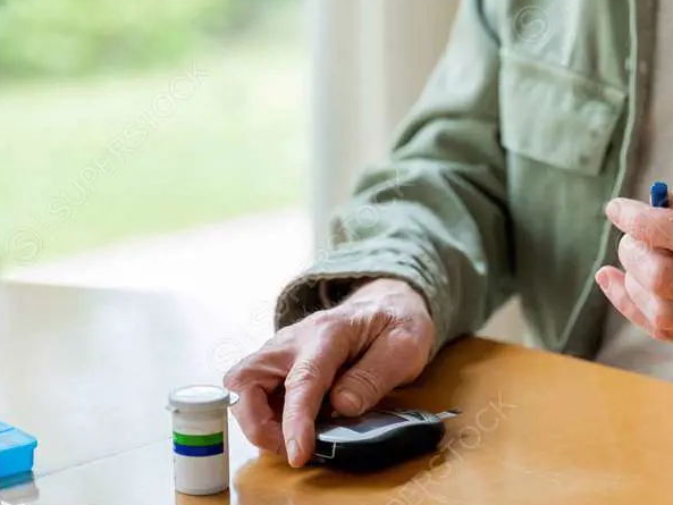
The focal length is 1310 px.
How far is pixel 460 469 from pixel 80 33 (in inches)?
148

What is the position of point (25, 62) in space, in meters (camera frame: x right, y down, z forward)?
(-1.02, -0.62, 4.41)

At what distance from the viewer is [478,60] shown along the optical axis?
1.41m

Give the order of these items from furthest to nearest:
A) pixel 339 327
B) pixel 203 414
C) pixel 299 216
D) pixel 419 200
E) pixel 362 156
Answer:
1. pixel 299 216
2. pixel 362 156
3. pixel 419 200
4. pixel 339 327
5. pixel 203 414

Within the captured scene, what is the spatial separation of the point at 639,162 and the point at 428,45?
2.44 ft

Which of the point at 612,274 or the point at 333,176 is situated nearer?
the point at 612,274

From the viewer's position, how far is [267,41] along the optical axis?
15.7ft

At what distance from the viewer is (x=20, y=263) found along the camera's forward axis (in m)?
4.02

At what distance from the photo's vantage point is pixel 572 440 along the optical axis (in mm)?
947

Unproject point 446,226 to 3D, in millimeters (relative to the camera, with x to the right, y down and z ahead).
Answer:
(109, -26, 1294)

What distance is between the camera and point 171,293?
139 cm

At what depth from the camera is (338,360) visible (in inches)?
40.0

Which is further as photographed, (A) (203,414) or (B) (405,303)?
(B) (405,303)

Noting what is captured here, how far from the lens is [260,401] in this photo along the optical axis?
979mm

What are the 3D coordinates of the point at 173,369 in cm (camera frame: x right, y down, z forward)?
(-14, 10, 116)

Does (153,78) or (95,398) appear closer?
(95,398)

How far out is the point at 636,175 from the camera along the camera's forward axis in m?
1.31

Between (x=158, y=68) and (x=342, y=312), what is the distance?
3729 mm

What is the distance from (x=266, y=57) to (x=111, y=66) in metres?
0.59

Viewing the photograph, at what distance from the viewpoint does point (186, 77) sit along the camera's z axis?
4.66m

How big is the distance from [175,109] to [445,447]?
3941 mm

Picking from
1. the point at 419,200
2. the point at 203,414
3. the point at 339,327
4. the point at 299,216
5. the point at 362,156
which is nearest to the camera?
the point at 203,414

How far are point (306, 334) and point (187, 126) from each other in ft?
13.1
